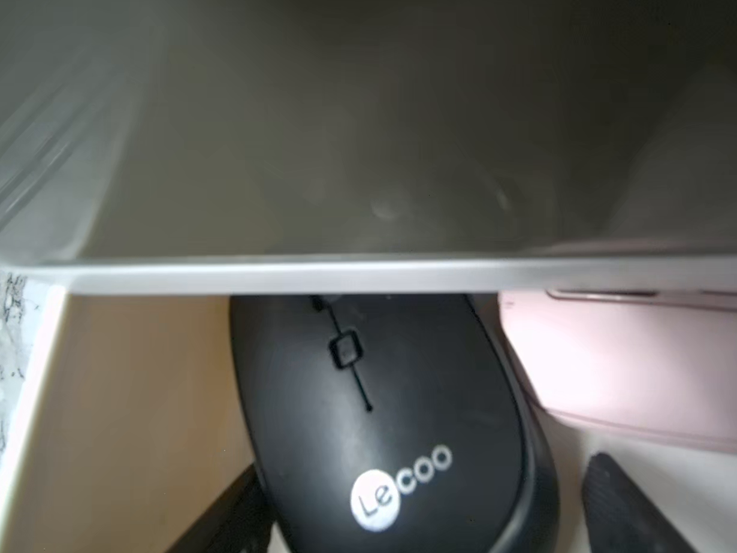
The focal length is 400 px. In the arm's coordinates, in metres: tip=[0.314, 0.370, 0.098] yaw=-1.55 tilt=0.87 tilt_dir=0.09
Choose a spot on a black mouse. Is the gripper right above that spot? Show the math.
Black mouse: at (407, 473)
Going straight down, the gripper lands at: (424, 489)
Offset right in the image ≈ -0.003 m
Offset up in the image ≈ 0.003 m
Image right, in the arm's axes = (cos(yaw), sin(yaw)) = (cos(-1.55), sin(-1.55)) = (0.021, -1.000)
Image up, in the arm's axes = (-sin(yaw), cos(yaw)) = (1.000, 0.021)
Move = offset right × image right + offset up × image up = -0.003 × (0.021, -1.000) + 0.003 × (1.000, 0.021) = (0.003, 0.003) m
New position = tip + move = (0.314, 0.370) + (0.003, 0.003) = (0.317, 0.373) m
Length of the move = √(0.003² + 0.003²) = 0.004 m
Lined up (within 0.02 m)? 0.004 < 0.02, so yes
